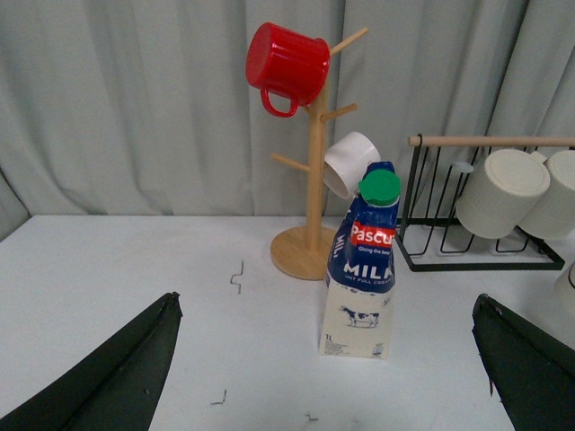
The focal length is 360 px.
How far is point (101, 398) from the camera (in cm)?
6.6
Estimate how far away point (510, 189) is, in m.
0.417
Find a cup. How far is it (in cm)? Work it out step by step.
Location: (286, 62)
Edge pixels: (271, 113), (297, 34)
Size in the image = √((297 - 271)² + (113 - 34)²) = 83 px
Actual size ≈ 8.4 cm
Distance from the camera = focal length × actual size / size in the image = 360 × 8.4 / 83 = 36.4 cm
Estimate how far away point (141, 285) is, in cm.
48.8
